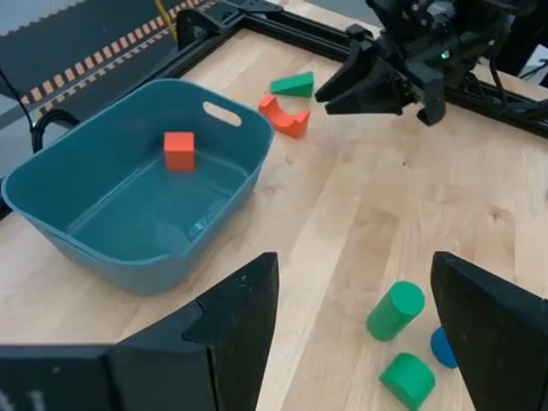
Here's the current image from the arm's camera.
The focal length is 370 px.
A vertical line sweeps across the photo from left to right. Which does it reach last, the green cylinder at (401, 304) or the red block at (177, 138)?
the green cylinder
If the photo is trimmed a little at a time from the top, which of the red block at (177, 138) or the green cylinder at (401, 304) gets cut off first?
the red block
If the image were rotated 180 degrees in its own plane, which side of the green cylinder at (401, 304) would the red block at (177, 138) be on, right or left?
right
